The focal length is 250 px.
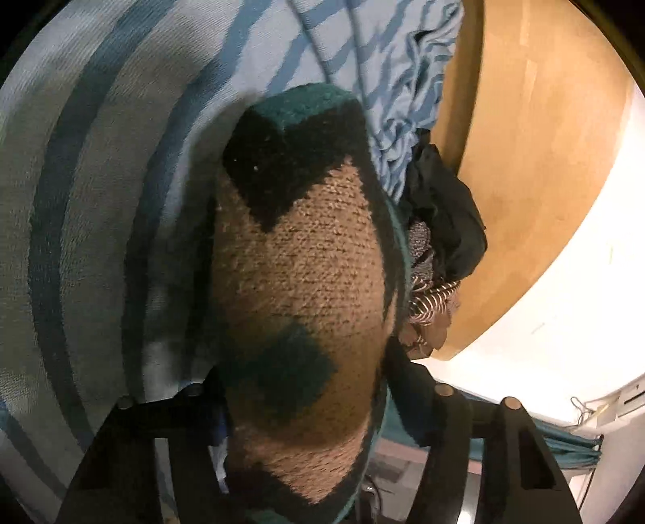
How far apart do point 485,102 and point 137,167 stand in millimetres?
482

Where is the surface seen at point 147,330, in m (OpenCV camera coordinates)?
(-0.095, 0.030, 0.111)

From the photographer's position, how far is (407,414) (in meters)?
0.073

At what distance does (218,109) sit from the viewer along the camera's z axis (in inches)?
3.45

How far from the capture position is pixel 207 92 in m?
0.077

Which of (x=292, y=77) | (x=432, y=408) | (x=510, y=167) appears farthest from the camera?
(x=510, y=167)

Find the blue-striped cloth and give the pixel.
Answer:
[101,202]

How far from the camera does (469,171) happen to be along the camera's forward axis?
15.88 inches

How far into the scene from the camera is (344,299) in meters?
0.081

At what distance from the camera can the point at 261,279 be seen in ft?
0.251

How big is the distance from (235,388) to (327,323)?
40 mm

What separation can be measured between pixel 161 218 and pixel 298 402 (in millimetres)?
95

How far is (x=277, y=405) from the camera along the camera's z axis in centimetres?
7.4

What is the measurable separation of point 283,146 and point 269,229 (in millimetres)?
28

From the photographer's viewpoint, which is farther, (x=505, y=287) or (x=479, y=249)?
(x=505, y=287)

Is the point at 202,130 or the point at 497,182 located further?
the point at 497,182

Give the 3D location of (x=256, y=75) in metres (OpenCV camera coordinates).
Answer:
(-0.031, -0.100, 0.091)

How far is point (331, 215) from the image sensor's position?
0.080 meters
